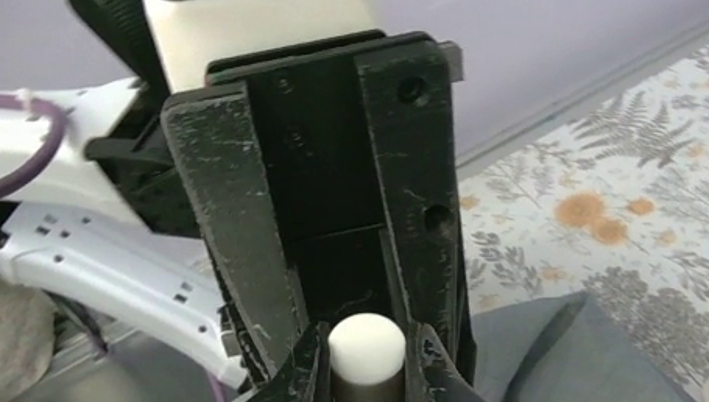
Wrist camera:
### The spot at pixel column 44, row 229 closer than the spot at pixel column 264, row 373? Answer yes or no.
no

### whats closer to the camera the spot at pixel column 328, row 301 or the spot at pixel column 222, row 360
the spot at pixel column 328, row 301

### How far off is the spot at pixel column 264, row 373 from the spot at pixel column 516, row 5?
65.2cm

